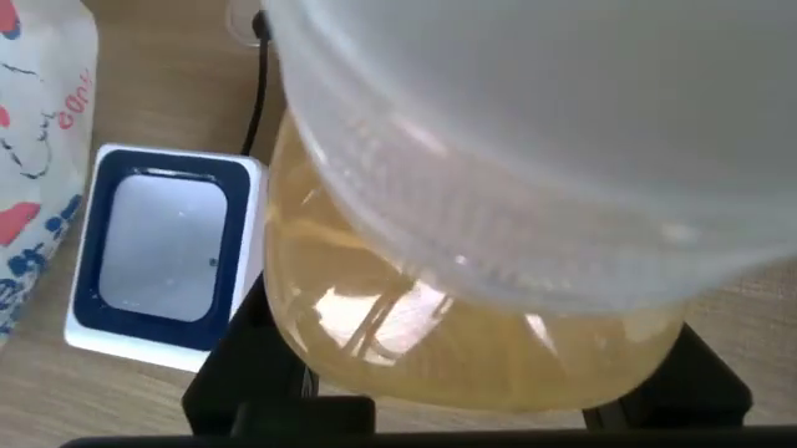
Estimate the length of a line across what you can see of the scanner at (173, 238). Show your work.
Real size ~ 9.8 cm
Edges: (151, 362), (189, 153)
Apparent size = sqrt((189 - 151)**2 + (362 - 153)**2) = 212 px
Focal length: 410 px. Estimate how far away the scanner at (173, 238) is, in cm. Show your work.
Depth = focal length * real size / apparent size = 410 * 9.8 / 212 = 19.0 cm
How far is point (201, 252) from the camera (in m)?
0.18
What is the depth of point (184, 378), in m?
0.23
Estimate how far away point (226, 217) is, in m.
0.18
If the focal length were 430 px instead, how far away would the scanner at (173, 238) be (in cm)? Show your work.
Depth = focal length * real size / apparent size = 430 * 9.8 / 212 = 19.9 cm
